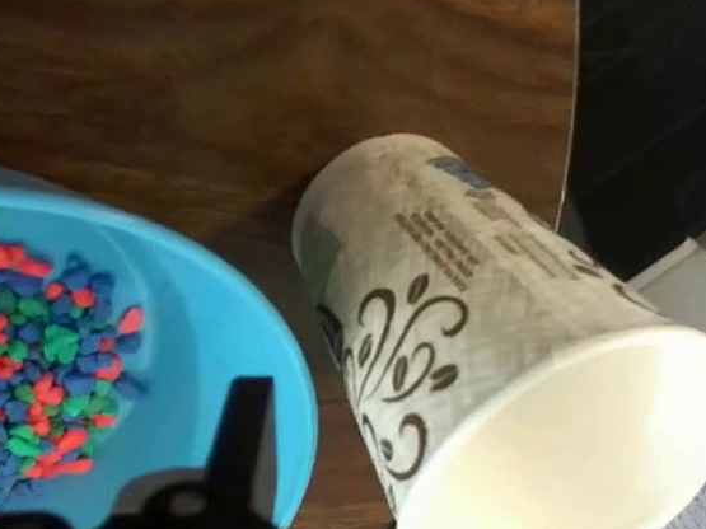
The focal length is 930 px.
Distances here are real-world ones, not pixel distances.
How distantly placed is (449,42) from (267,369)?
4.14 inches

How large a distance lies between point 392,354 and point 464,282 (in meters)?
0.023

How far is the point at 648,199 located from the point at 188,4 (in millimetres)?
1831

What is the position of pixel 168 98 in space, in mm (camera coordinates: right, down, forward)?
(-47, -43, 241)

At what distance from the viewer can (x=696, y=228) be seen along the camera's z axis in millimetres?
2061

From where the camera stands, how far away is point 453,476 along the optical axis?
21.1 cm

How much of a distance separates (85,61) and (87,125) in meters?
0.017

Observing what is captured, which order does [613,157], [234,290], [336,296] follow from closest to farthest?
[234,290] → [336,296] → [613,157]

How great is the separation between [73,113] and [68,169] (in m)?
0.016

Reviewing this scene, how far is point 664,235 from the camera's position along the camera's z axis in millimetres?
2033

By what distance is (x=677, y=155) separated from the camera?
1.900m

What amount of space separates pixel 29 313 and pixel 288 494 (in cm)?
8.5

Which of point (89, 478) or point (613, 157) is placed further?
point (613, 157)

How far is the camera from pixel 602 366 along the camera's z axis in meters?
0.199

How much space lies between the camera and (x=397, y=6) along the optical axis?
0.250m

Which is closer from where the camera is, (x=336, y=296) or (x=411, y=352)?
(x=411, y=352)

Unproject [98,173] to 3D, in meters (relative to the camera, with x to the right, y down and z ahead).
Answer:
(-0.067, -0.024, 0.246)

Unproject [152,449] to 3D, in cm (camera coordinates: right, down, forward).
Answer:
(-6.1, 5.6, 28.3)

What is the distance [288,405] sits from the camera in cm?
23.3

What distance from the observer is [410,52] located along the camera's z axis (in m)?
0.259

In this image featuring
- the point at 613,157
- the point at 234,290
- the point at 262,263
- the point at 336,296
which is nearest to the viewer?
the point at 234,290

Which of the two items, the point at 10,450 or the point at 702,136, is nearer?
the point at 10,450

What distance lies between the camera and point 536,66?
0.912ft
